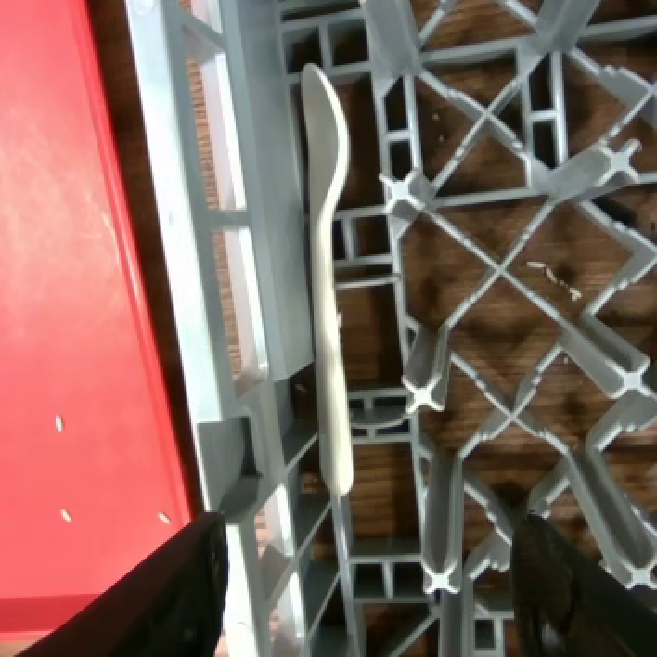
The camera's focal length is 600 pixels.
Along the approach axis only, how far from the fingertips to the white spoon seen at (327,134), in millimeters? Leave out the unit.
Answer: 154
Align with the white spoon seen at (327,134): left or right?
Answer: left
